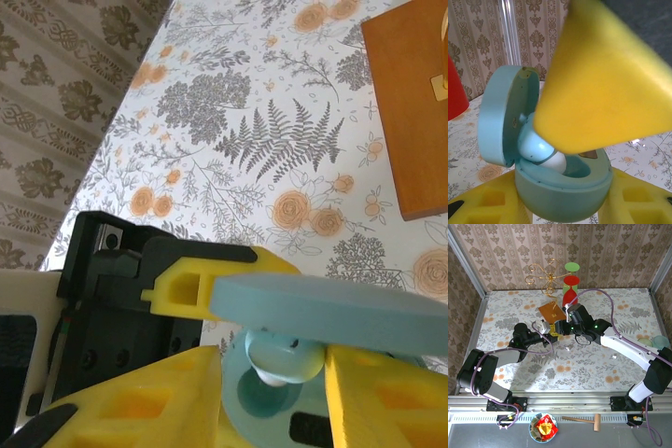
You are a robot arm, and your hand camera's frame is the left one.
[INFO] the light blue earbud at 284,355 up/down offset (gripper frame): up 0.5 cm
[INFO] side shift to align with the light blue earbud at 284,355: right 0.3 cm
